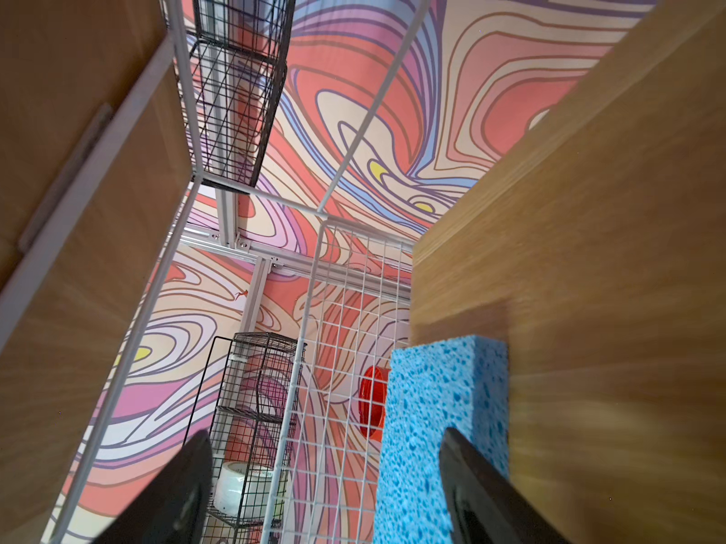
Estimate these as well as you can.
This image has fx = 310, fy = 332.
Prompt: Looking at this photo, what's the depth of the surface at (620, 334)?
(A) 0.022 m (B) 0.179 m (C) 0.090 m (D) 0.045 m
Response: C

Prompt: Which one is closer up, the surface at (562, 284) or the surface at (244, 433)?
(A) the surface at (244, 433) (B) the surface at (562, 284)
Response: B

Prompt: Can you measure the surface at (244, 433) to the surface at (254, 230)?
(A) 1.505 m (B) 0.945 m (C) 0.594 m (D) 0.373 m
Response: D

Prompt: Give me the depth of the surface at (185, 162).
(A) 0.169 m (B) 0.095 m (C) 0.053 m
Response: A

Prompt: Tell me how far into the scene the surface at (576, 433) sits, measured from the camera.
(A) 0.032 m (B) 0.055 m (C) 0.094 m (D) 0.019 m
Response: C

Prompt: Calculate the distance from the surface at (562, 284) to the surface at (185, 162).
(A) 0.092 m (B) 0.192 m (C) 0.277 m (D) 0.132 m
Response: B

